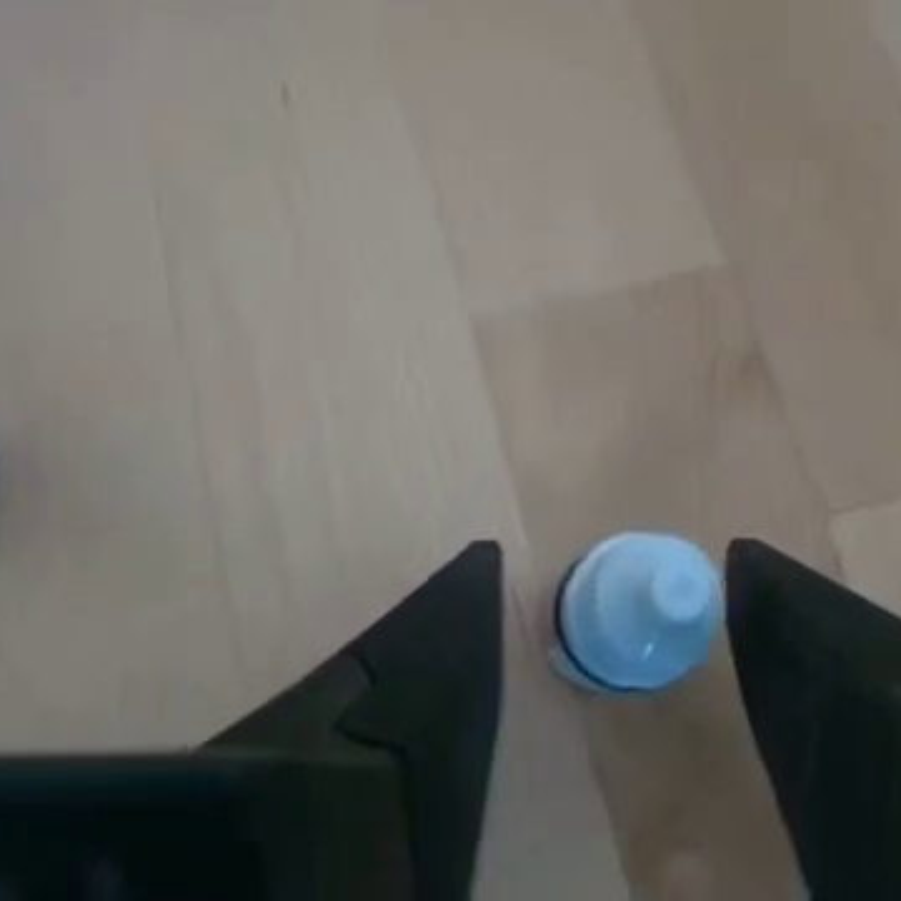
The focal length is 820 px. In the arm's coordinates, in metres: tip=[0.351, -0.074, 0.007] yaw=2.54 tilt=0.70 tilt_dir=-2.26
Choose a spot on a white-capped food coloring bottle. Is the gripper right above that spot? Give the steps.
White-capped food coloring bottle: pixel (634, 614)
Where the gripper would land: (623, 585)
Error right in the picture ≈ -0.003 m
Error up in the picture ≈ -0.007 m
Picture right, in the arm's axes = (cos(yaw), sin(yaw)) = (cos(2.54), sin(2.54)) = (-0.824, 0.566)
Picture up, in the arm's axes = (-sin(yaw), cos(yaw)) = (-0.566, -0.824)
Move = error right × picture right + error up × picture up = -0.003 × (-0.824, 0.566) + (-0.007) × (-0.566, -0.824) = (0.006, 0.004) m
Goal = tip + move = (0.351, -0.074) + (0.006, 0.004) = (0.357, -0.070) m
Length of the move = √(0.006² + 0.004²) = 0.007 m
Lined up (within 0.02 m)? 0.007 < 0.02, so yes
